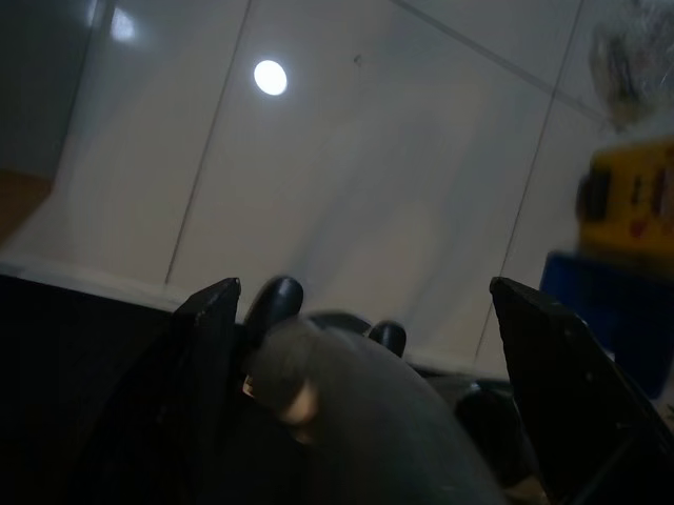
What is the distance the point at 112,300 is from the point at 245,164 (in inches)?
10.62

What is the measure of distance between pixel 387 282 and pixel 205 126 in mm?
384

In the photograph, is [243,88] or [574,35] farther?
[574,35]

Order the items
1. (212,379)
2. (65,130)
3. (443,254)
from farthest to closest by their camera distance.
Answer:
(443,254), (65,130), (212,379)

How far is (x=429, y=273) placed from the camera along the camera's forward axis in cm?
78.1

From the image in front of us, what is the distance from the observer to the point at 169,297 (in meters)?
0.62

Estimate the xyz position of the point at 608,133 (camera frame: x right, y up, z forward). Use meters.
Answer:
(0.577, 0.255, 0.924)

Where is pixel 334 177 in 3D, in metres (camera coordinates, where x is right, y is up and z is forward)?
(-0.011, 0.119, 0.696)

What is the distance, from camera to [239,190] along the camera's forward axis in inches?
25.32

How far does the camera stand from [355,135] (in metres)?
0.70

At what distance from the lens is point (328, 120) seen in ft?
2.25

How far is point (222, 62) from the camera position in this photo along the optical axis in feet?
2.03

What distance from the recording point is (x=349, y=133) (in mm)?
700

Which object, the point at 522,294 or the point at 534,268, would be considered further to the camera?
the point at 534,268

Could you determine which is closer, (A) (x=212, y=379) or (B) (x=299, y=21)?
(A) (x=212, y=379)

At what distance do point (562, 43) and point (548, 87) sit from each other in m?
0.10

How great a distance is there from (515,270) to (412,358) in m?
0.28

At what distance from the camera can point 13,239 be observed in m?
0.55

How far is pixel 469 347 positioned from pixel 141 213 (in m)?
0.62

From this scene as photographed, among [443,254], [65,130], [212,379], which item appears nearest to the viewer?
[212,379]

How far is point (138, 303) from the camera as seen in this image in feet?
1.99

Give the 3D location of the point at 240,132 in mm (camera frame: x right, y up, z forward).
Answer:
(-149, 176, 636)

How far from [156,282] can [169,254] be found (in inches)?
1.74
